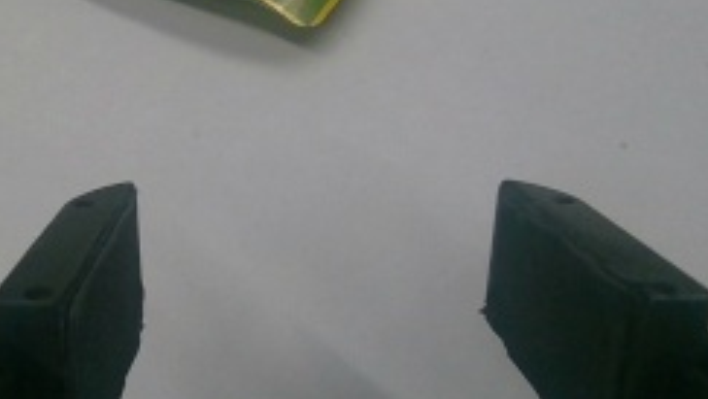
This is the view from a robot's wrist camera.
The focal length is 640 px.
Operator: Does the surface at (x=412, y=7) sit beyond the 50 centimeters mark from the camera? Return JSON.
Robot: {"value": false}
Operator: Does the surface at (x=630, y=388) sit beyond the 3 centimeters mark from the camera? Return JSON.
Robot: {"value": true}
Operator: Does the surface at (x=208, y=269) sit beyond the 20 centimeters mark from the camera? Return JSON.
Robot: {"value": false}
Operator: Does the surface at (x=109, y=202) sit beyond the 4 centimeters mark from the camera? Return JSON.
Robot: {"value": true}
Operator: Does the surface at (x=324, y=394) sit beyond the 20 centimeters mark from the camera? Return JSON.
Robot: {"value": false}
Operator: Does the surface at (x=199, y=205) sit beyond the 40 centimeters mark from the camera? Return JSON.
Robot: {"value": false}
